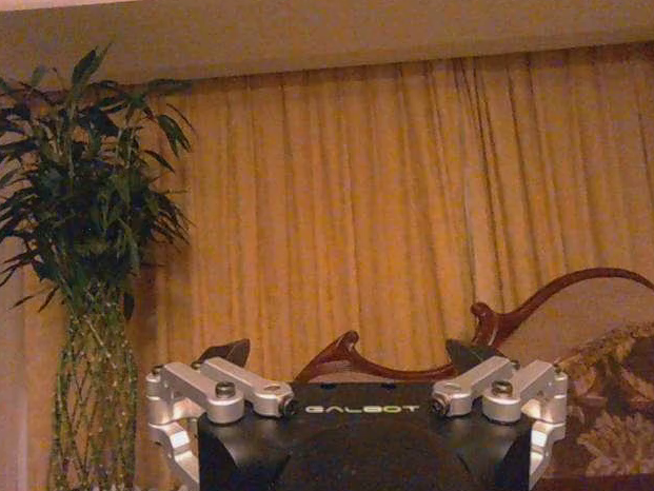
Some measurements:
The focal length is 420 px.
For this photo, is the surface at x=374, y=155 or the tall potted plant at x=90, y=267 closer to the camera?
tall potted plant at x=90, y=267
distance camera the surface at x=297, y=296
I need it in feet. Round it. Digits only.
7
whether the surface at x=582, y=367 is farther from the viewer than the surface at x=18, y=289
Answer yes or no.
No
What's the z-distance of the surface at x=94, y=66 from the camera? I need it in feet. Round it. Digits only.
5
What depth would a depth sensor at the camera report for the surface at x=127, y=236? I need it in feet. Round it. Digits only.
5
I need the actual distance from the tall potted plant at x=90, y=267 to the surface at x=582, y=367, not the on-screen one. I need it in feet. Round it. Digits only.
6
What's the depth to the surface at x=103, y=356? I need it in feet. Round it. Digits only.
5
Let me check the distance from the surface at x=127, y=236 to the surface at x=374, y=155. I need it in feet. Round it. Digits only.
4
